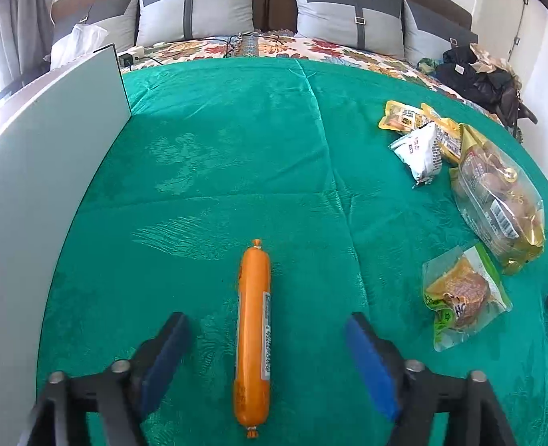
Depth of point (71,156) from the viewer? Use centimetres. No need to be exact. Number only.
15
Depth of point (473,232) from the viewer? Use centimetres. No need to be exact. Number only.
17
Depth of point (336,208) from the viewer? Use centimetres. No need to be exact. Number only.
17
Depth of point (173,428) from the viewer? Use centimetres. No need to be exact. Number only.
8
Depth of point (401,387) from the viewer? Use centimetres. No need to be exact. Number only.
6
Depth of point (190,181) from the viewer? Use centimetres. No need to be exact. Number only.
18
